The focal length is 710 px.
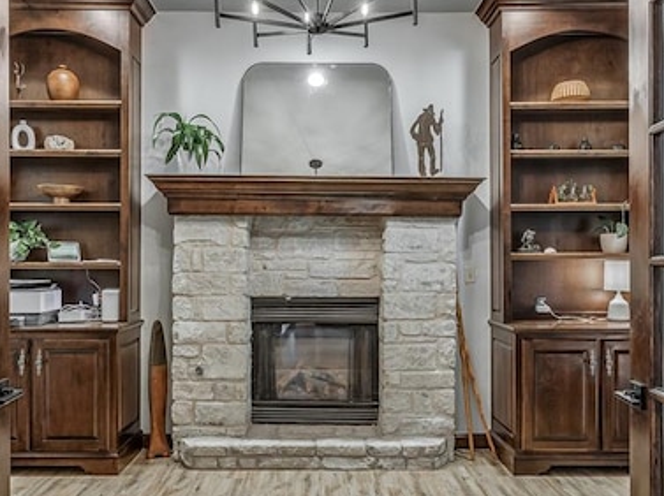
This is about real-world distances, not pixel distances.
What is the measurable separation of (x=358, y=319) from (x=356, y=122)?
1292 mm

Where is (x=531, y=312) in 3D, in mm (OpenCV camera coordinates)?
(1305, 423, 4693)

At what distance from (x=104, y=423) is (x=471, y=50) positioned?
334 centimetres

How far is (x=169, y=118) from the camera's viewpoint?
15.4ft

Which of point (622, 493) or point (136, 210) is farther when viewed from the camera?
point (136, 210)

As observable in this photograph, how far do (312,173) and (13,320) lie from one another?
2.03 metres

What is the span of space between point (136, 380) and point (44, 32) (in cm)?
231

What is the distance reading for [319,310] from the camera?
457 centimetres

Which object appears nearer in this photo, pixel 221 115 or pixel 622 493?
pixel 622 493

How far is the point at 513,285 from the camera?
15.2ft

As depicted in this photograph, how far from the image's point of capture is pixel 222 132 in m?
4.72

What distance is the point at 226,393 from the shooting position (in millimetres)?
4369

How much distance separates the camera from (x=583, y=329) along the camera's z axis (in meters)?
4.16

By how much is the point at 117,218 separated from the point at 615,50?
3445mm

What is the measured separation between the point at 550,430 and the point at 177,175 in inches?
107

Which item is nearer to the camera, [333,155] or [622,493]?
[622,493]

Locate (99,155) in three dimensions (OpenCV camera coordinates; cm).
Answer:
(-144, -57, 435)

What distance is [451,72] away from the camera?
4783mm

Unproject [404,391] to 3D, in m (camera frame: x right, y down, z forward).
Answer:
(0.45, 0.89, 4.41)

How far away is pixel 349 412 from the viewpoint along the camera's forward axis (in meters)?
4.56

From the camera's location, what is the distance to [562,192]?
459 cm
